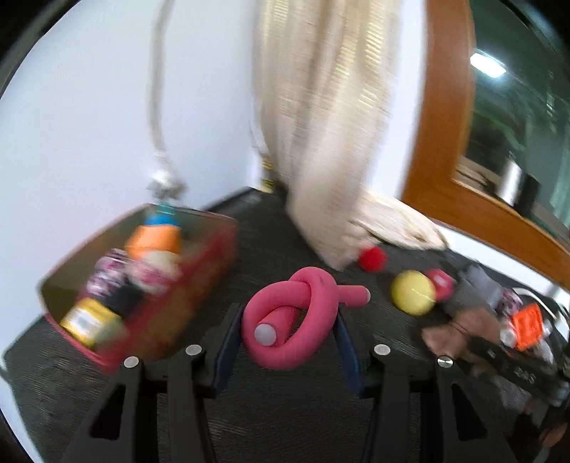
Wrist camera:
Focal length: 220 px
Prompt: I need to know if the spot at 206,356 is closer than 18 centimetres to the camera. (Y/N)
Response: Y

Prompt: How much extra depth does the spot at 386,171 have over the spot at 144,148? Use centimeters.
Response: 17.4 centimetres

Prompt: How much is the distance from the spot at 144,148 to the spot at 386,171? Use centimeters.
Response: 48.0 centimetres

Prompt: Is the distance from the camera to the spot at 417,328 smaller than the distance from the camera to the spot at 420,132? (Y/N)
Response: Y

Prompt: What is the depth value of the spot at 145,167? Use centimeters.
Response: 27.9 centimetres

